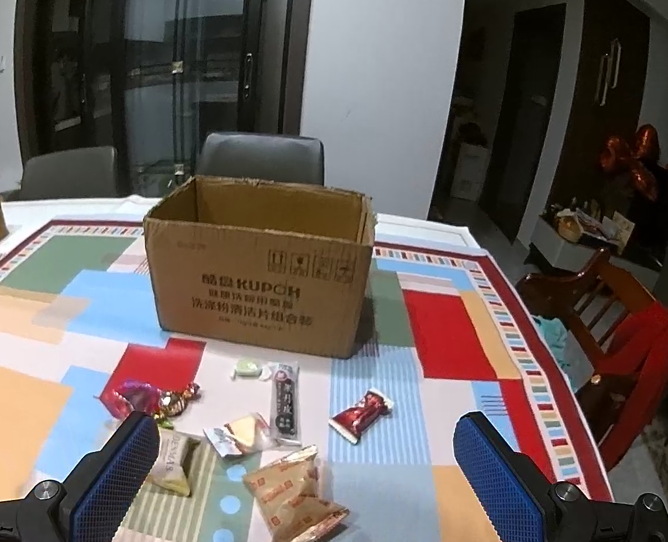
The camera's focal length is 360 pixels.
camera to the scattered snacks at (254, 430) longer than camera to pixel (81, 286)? No.
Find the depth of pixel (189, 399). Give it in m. Approx. 0.329 m.
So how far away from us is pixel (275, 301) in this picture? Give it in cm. Approx. 36.6 cm.
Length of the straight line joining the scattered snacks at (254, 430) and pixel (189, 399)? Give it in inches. Approx. 3.2 in.
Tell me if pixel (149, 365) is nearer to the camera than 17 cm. No.
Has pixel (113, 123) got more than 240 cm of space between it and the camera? No.
